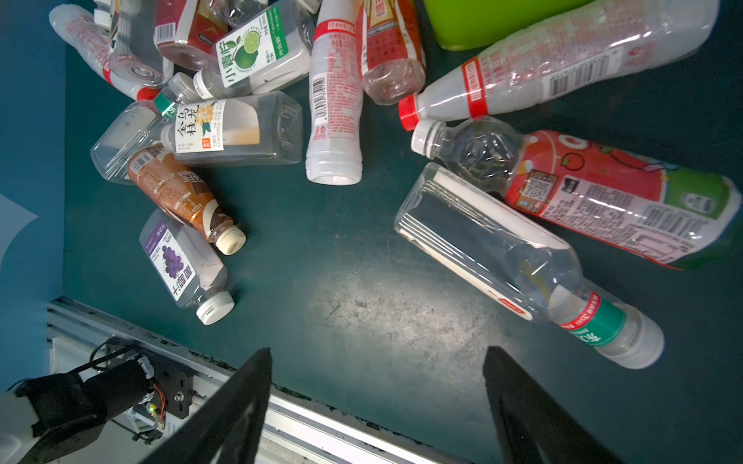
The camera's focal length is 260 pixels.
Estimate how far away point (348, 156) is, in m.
0.249
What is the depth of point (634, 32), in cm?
16.2
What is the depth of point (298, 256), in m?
0.321
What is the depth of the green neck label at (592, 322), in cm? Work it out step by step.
True span: about 3.2 cm
Edges: (581, 340), (607, 301)
Span in pixels = sqrt((607 - 581)^2 + (340 - 301)^2) = 47 px
Distance = focal length * true span / span in pixels = 260 * 3.2 / 47 = 17.7 cm
